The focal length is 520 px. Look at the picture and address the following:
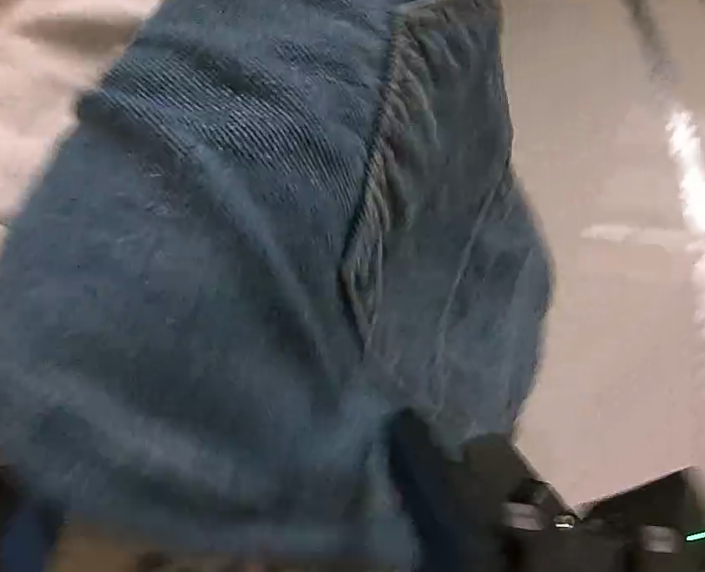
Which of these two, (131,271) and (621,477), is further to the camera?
(621,477)

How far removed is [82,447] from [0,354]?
22mm

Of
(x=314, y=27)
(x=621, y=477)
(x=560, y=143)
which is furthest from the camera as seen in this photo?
(x=560, y=143)

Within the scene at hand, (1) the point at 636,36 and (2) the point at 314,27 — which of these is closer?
(2) the point at 314,27

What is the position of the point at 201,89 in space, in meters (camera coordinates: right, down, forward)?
(-0.029, -0.040, 0.096)

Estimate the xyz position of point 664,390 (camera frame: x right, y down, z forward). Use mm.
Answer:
(336, 108, 464)

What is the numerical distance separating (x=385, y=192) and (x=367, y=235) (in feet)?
0.039

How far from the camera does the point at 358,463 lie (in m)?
0.122

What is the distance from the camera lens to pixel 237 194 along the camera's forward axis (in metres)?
0.093

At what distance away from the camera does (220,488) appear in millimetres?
95

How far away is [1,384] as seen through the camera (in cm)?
7.2

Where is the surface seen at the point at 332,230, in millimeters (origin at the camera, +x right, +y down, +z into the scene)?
(-4, -11, 107)

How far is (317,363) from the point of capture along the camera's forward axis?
0.361 ft

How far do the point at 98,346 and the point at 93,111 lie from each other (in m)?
0.050

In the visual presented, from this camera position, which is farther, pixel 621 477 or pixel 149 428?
pixel 621 477

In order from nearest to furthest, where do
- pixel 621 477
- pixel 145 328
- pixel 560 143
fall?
1. pixel 145 328
2. pixel 621 477
3. pixel 560 143

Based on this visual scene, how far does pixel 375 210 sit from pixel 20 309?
0.078 m

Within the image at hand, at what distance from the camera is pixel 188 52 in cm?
9.7

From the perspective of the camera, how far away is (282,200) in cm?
9.8

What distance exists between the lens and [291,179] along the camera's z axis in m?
0.099

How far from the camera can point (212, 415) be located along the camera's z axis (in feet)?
0.304

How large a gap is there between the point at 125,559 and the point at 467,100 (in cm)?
28.0

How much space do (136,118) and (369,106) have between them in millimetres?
51
